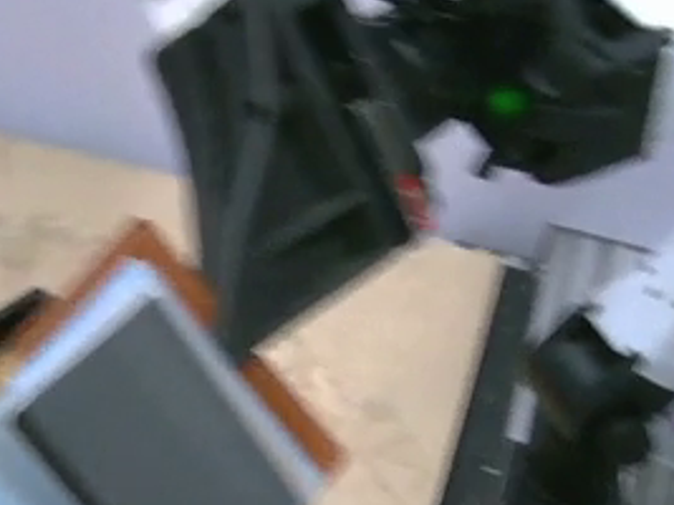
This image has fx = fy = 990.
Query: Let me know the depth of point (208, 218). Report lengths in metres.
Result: I'd say 0.311 metres.
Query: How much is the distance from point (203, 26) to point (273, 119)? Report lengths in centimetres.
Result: That's roughly 4.5 centimetres.
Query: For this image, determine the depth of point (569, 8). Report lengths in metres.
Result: Its depth is about 0.399 metres.
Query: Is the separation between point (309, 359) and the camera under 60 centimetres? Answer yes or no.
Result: No.
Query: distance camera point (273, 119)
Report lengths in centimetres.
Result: Around 31.1 centimetres.
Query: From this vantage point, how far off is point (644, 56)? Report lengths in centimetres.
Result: Point (644, 56) sits about 41.1 centimetres away.
